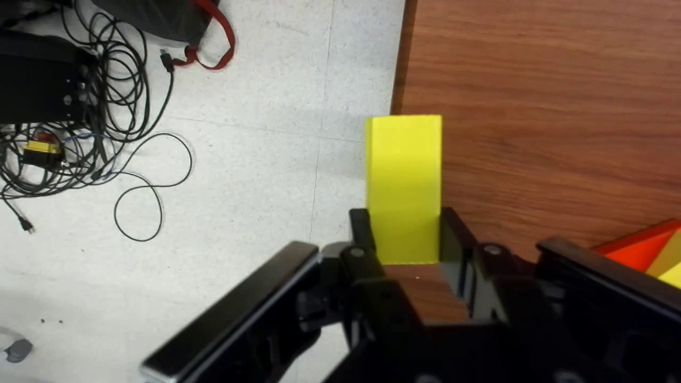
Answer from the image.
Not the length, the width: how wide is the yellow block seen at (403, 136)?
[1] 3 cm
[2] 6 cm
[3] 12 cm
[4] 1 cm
1
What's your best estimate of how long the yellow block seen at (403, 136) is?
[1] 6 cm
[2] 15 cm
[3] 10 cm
1
